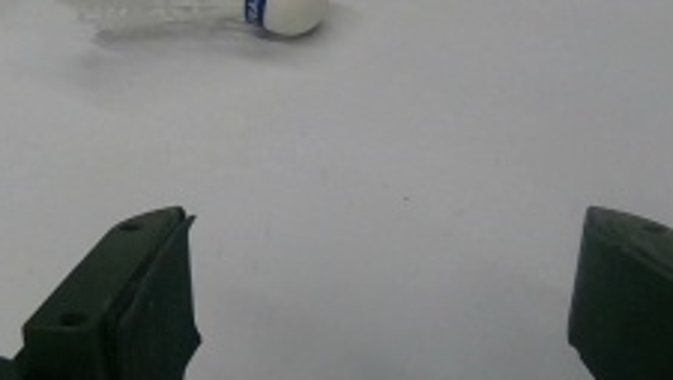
less depth (the spot at (656, 270) vs the spot at (43, 219)): The spot at (656, 270).
depth order the spot at (163, 297) vs the spot at (566, 166) - farther: The spot at (566, 166).
the spot at (620, 157) ↔ the spot at (10, 178) distance: 166 millimeters.
depth of the spot at (584, 166): 166 millimeters.
